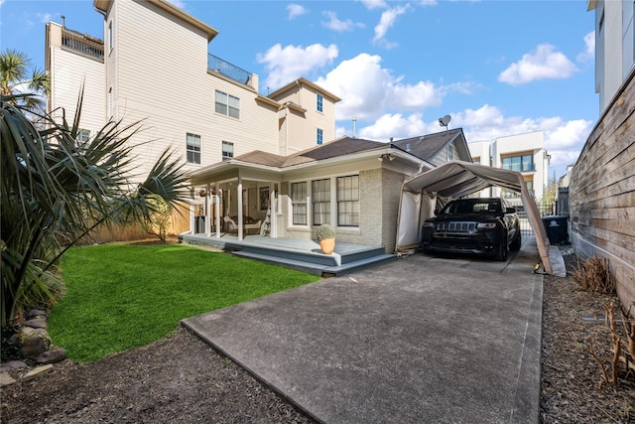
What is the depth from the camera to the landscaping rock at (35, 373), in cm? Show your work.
Edge pixels: (21, 380), (52, 365)
Physical span across the view ≈ 32.4 cm
Span in pixels = √((52 - 21)² + (380 - 365)²) = 34 px
Focal length ≈ 270 px
Depth = focal length × physical span / span in pixels = 270 × 32.4 / 34 = 257.3 cm
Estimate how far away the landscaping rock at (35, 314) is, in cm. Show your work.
Edge pixels: (26, 314), (46, 312)
Physical span across the view ≈ 26.8 cm
Span in pixels = √((46 - 26)² + (314 - 312)²) = 20 px
Depth = focal length × physical span / span in pixels = 270 × 26.8 / 20 = 361.8 cm
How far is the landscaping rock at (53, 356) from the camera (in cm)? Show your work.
Edge pixels: (35, 361), (66, 352)
Physical span across the view ≈ 32.2 cm
Span in pixels = √((66 - 35)² + (361 - 352)²) = 32 px
Depth = focal length × physical span / span in pixels = 270 × 32.2 / 32 = 271.7 cm
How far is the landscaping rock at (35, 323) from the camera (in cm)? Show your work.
Edge pixels: (24, 322), (46, 322)
Physical span across the view ≈ 27.4 cm
Span in pixels = 46 - 24 = 22 px
Depth = focal length × physical span / span in pixels = 270 × 27.4 / 22 = 336.3 cm
